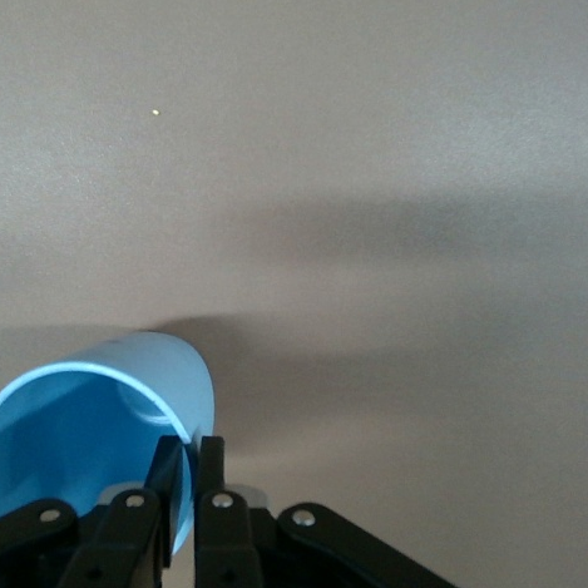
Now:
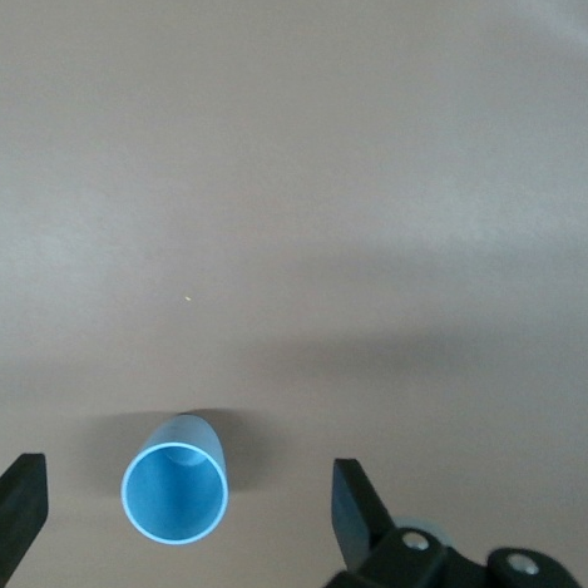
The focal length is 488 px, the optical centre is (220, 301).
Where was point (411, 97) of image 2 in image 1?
out of view
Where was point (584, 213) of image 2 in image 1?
out of view
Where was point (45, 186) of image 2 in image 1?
out of view
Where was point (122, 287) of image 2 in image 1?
[30, 91]
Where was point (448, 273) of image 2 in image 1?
out of view
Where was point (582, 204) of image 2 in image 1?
out of view
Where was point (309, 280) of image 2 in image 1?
[388, 69]
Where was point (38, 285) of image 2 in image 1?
out of view
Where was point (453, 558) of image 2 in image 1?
on the gripper
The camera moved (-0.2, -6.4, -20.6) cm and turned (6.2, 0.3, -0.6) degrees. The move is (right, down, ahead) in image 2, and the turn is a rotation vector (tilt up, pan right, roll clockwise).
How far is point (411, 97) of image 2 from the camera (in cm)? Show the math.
Same point in image 1: out of view, so can't triangulate
Estimated depth ≈ 42.8 cm
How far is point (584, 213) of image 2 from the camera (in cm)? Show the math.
Same point in image 1: out of view, so can't triangulate
Estimated depth ≈ 43.5 cm
